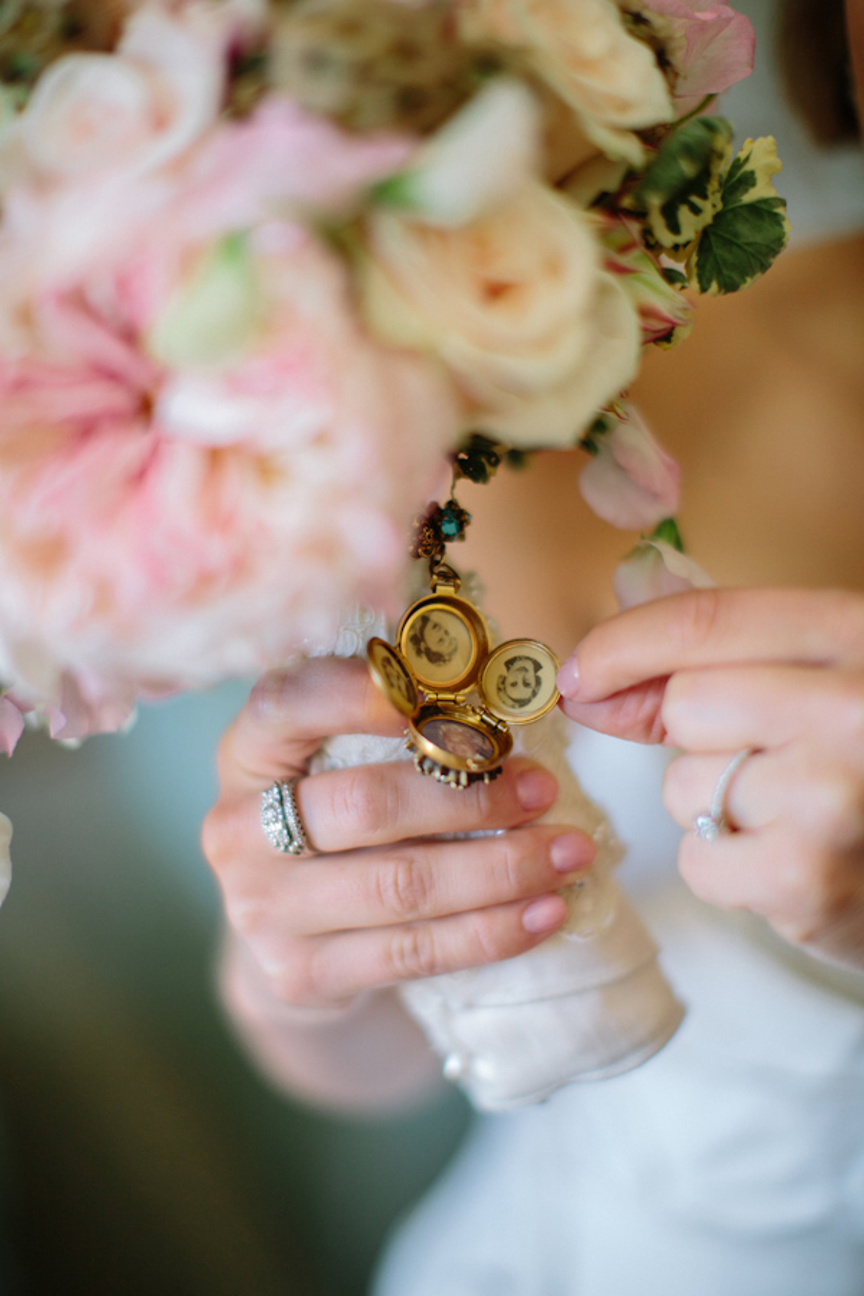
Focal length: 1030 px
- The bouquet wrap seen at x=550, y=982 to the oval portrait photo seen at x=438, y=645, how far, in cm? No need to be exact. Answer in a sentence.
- The distance from the bouquet wrap seen at x=550, y=982 to the oval portrait photo seen at x=438, y=645 is 8 centimetres.
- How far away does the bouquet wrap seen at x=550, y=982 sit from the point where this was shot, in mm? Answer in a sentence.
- The bouquet wrap seen at x=550, y=982 sits 234 millimetres from the camera.
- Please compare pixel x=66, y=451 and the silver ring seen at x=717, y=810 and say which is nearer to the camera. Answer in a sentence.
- Pixel x=66, y=451 and the silver ring seen at x=717, y=810 differ in depth, and the closer of them is pixel x=66, y=451.
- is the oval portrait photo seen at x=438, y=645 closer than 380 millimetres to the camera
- yes
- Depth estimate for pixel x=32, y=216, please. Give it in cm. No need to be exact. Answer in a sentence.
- The camera sees pixel x=32, y=216 at a depth of 12 centimetres.
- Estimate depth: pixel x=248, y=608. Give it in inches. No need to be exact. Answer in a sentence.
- Pixel x=248, y=608 lies at roughly 5 inches from the camera.
